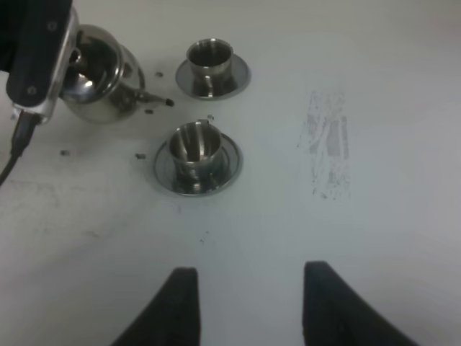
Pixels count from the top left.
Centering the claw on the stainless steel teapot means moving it 104 millimeters left and 6 millimeters up.
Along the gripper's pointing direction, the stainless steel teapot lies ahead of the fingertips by 249 millimeters.
